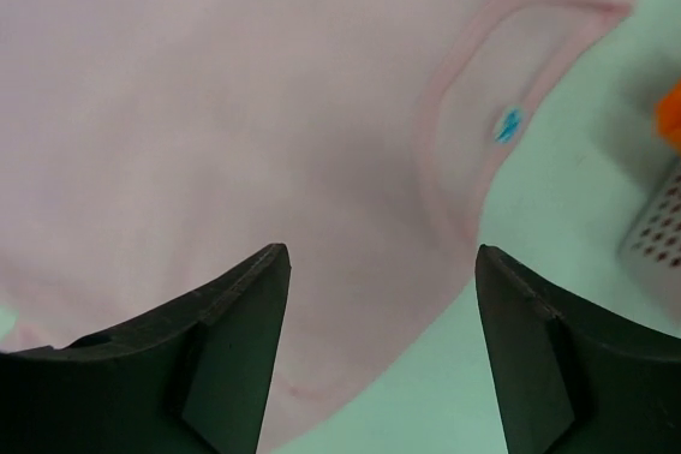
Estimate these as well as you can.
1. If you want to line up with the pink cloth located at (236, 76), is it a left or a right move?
left
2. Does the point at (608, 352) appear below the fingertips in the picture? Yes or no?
Yes.
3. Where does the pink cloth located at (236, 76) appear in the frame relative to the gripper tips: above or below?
Above.
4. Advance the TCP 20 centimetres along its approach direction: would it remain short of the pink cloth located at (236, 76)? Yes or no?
No.
